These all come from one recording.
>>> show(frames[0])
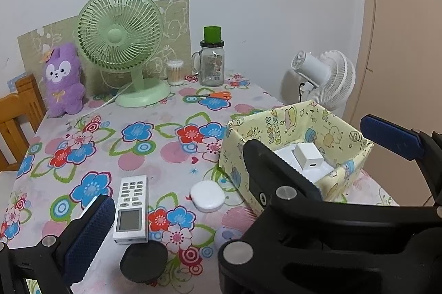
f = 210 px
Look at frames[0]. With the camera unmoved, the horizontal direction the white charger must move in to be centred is left.
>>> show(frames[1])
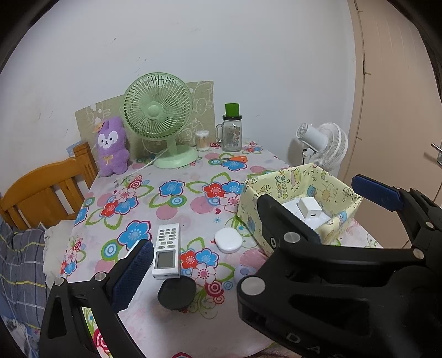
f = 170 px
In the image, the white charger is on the right.
